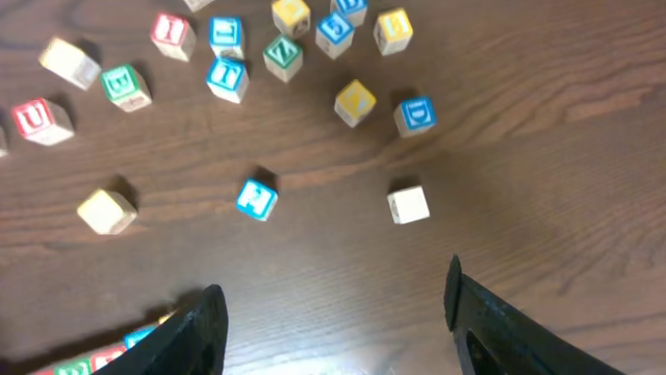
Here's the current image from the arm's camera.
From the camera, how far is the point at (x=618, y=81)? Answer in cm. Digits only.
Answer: 40.1
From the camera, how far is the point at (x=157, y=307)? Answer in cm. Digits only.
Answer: 32.9
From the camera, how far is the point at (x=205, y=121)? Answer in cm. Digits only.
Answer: 35.8
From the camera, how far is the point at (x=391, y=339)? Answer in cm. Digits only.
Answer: 34.2
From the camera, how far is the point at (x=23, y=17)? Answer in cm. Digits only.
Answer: 36.0
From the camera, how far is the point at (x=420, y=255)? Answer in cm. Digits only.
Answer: 35.5
